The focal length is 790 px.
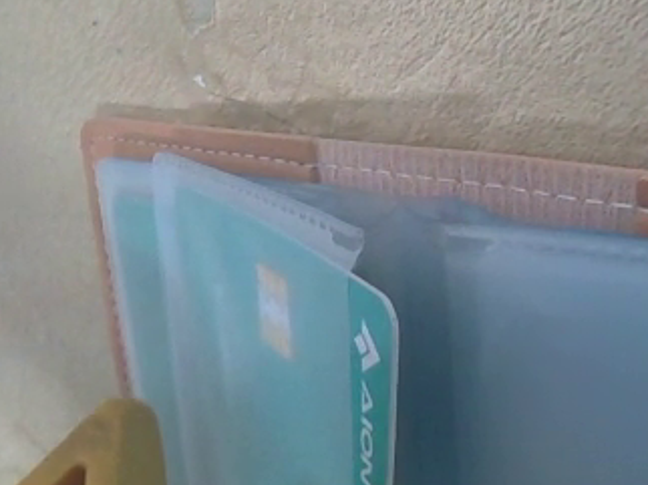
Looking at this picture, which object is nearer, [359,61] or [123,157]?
[359,61]

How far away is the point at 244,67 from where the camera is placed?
112mm

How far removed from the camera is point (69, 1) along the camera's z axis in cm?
14.0

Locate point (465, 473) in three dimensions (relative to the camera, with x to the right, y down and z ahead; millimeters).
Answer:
(18, 29, 98)

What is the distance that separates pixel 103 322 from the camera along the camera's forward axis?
16.6 cm

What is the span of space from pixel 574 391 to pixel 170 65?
7.7cm

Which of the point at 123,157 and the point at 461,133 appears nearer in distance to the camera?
the point at 461,133

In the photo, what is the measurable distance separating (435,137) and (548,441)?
37mm

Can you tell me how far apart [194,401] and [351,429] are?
39mm

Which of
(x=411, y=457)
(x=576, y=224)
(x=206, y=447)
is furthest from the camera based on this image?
(x=206, y=447)

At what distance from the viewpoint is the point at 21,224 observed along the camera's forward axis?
18.1cm

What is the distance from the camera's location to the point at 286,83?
0.107m

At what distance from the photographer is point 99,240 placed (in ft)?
0.506

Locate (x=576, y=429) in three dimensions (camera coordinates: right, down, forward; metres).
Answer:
(0.028, 0.021, 0.085)

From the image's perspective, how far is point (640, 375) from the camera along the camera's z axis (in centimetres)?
7.9

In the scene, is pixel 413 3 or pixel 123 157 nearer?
pixel 413 3

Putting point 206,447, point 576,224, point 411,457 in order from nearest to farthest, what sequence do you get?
point 576,224 < point 411,457 < point 206,447

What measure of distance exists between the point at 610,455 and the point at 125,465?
6.5 cm

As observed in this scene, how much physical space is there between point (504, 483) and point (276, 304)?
0.121 feet

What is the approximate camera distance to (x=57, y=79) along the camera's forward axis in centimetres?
15.0

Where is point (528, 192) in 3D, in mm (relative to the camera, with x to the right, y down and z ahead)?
(22, -5, 84)

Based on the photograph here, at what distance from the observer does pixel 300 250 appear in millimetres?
98
